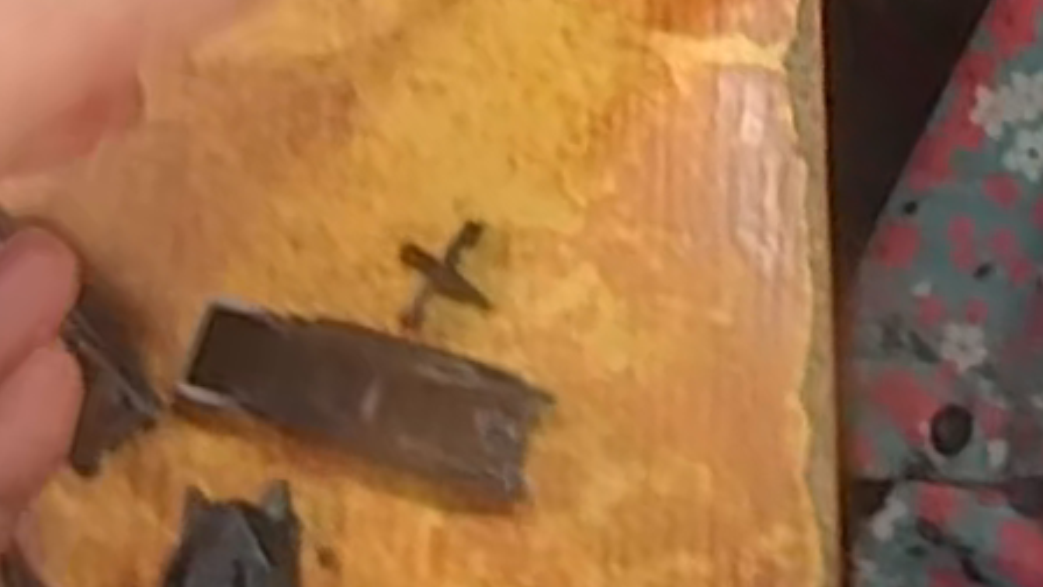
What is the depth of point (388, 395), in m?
0.28
